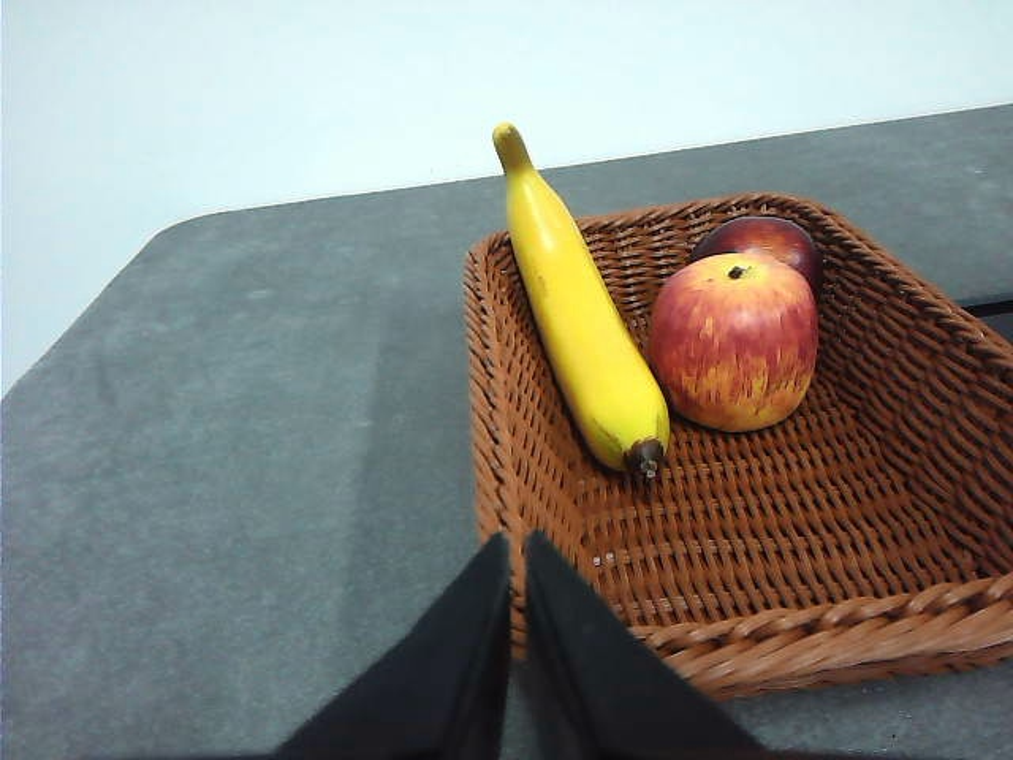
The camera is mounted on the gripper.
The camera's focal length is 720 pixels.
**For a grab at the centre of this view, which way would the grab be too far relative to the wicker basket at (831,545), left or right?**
Left.

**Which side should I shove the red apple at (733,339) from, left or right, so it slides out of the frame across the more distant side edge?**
Right.

